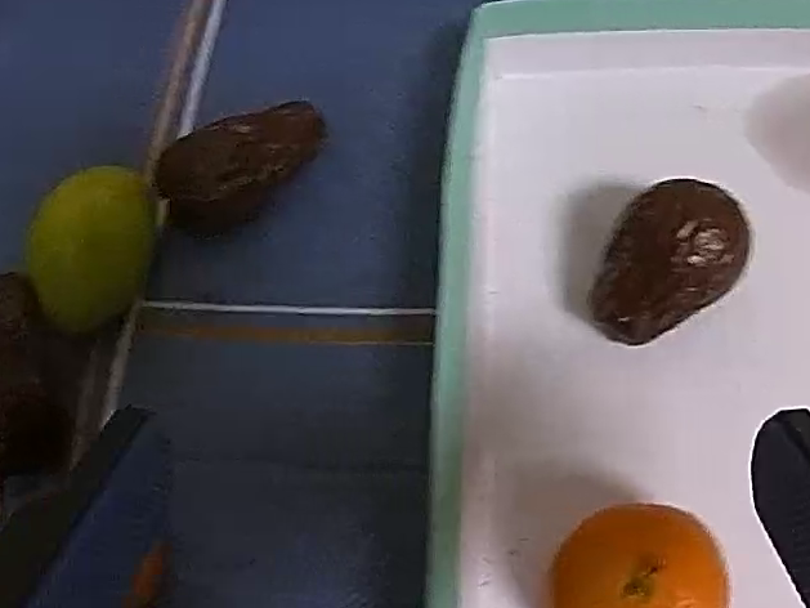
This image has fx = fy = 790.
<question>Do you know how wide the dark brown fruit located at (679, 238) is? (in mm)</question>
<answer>43 millimetres</answer>
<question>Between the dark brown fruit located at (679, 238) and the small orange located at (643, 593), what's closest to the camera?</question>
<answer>the small orange</answer>
